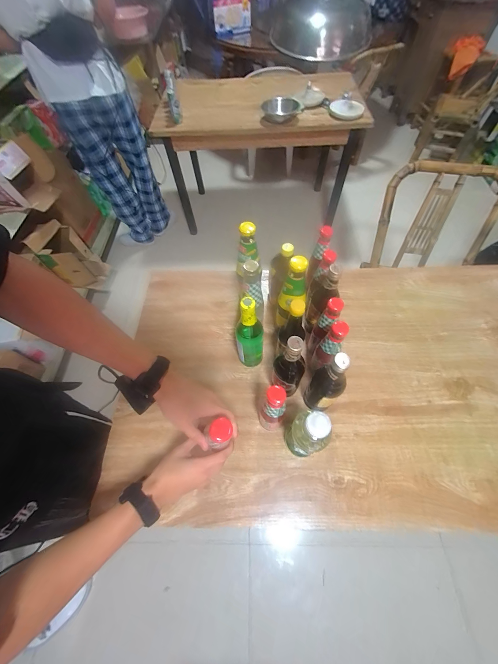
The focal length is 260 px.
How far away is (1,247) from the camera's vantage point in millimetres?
303

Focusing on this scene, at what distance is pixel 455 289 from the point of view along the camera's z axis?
787 mm

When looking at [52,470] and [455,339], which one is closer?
[52,470]

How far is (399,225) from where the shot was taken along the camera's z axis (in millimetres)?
1865

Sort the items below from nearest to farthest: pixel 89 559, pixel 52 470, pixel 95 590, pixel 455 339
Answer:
pixel 89 559 → pixel 52 470 → pixel 455 339 → pixel 95 590

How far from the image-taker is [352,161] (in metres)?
2.221

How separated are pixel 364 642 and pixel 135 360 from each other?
139.6 cm

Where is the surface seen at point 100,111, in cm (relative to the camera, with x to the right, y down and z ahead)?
(-69.2, -102.6, 119.2)

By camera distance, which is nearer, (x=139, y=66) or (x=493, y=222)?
(x=493, y=222)

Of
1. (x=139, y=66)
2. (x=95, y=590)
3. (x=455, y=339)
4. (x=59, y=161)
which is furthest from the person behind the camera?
(x=139, y=66)

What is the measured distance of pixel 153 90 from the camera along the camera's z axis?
2092 mm

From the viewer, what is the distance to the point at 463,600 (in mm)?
1076

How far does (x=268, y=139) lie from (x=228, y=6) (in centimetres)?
97.1

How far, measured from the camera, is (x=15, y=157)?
1.127 meters

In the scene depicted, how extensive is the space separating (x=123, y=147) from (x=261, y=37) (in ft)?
3.856

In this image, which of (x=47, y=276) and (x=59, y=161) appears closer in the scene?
(x=47, y=276)

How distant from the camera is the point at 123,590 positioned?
3.846 ft

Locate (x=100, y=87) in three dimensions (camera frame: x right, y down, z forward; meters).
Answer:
(-0.646, -1.060, 1.113)

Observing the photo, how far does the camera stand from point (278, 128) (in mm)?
1383

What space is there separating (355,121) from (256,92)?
2.108ft

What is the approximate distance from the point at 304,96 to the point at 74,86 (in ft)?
3.591

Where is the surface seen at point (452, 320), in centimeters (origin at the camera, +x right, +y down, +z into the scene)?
(58.0, -3.2, 73.1)

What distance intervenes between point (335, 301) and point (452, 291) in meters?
0.509
